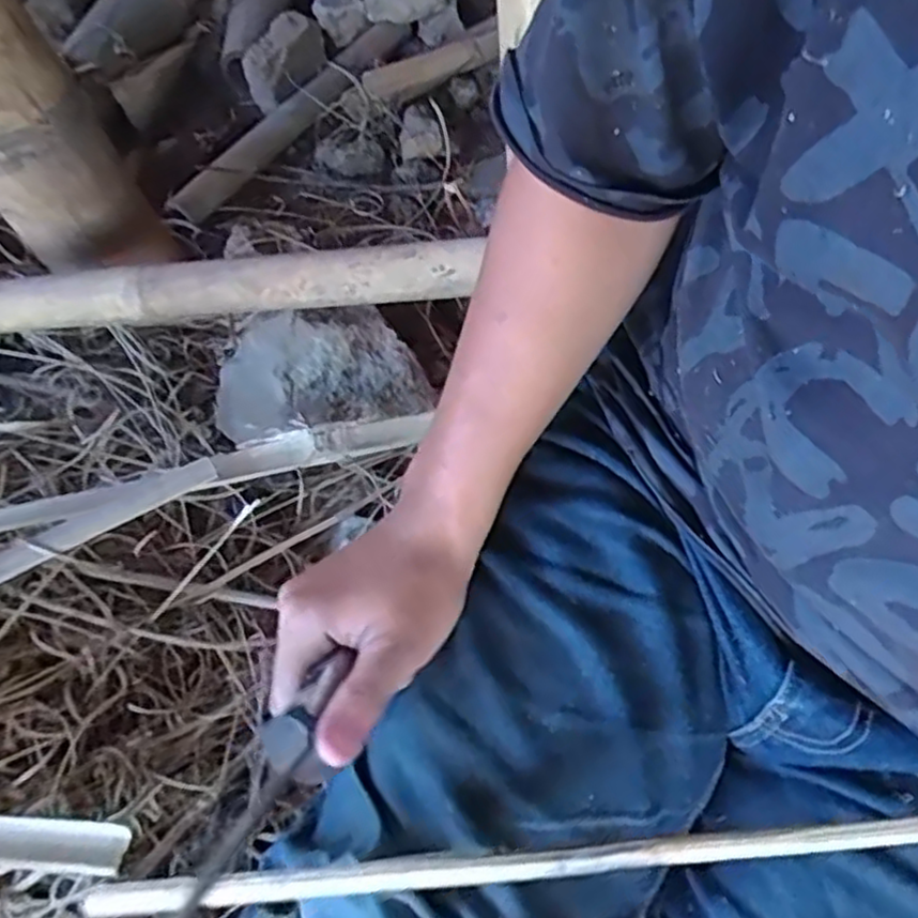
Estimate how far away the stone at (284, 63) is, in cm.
89.3
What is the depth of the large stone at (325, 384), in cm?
63.9
